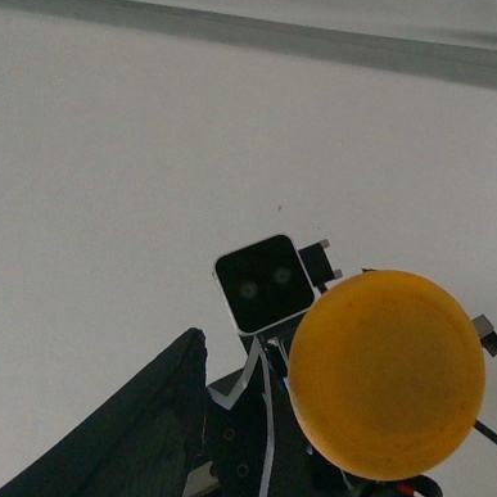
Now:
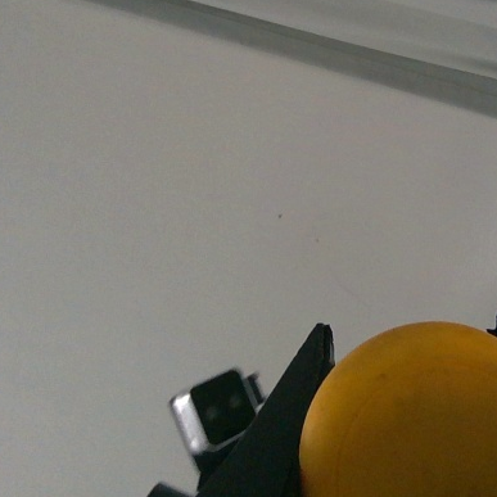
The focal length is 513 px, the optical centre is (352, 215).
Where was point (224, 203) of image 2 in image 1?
[224, 201]
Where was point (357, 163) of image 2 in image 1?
[350, 147]
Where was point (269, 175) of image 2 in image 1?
[265, 168]
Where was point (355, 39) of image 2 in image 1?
[334, 24]
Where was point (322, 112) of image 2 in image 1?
[311, 100]
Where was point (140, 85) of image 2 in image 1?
[130, 94]
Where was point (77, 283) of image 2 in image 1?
[92, 294]
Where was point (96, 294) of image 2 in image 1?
[111, 303]
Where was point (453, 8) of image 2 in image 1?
out of view
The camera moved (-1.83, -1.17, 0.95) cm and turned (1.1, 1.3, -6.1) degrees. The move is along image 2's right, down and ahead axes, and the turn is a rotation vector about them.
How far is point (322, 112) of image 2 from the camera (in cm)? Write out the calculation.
Match in image 1: (311, 100)
Lens distortion: small
Without the rotation = (311, 100) rotated by (-1.1, -1.3, 6.1) degrees = (311, 106)
Disparity in x = 311 - 322 = -11 px
Pixels from centre = 311 - 352 = -41 px
Depth = (focal length × move right - pixels from centre × move ahead) / disparity = (513 × (-1.83) - (-41) × 0.95) / (-11) = (-938.79 - (-38.95)) / (-11) = -899.84 / (-11) = 81.8 cm
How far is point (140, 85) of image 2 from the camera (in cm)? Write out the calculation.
Match in image 1: (130, 94)
Lens distortion: small
Without the rotation = (130, 94) rotated by (-1.1, -1.3, 6.1) degrees = (131, 80)
Disparity in x = 131 - 140 = -9 px, too small to triangulate
Depth by eye ≈ 82.4 cm
